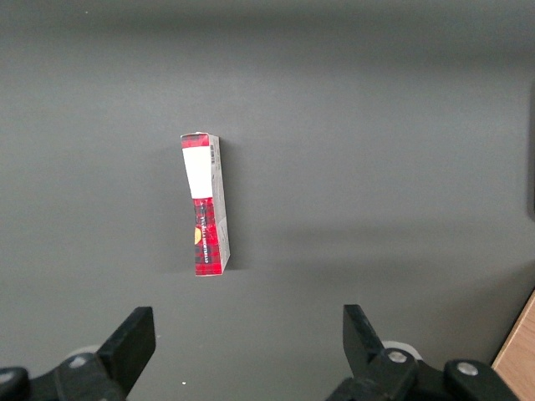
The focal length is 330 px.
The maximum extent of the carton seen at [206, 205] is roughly 21.9 cm.
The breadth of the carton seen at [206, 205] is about 4.7 cm.
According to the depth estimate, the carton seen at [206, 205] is 49.1 cm from the camera.
